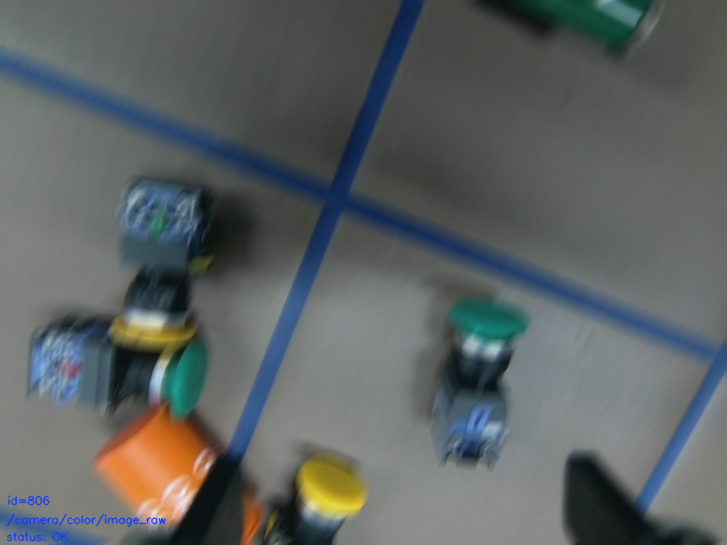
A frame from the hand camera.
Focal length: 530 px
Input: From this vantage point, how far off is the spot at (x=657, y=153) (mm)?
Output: Roughly 275 millimetres
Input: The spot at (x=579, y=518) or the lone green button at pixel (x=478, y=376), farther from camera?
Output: The lone green button at pixel (x=478, y=376)
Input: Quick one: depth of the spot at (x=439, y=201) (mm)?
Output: Roughly 274 millimetres
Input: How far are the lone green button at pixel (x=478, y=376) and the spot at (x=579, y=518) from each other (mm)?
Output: Roughly 124 millimetres
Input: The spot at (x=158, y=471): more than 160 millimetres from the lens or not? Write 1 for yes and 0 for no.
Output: 1
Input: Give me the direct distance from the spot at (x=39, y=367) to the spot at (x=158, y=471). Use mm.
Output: Roughly 77 millimetres
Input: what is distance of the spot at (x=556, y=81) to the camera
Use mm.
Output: Roughly 264 millimetres
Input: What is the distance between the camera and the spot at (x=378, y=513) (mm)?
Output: Roughly 308 millimetres
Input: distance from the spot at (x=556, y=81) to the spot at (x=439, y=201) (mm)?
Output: Roughly 83 millimetres
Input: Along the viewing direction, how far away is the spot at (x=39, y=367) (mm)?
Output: Roughly 253 millimetres
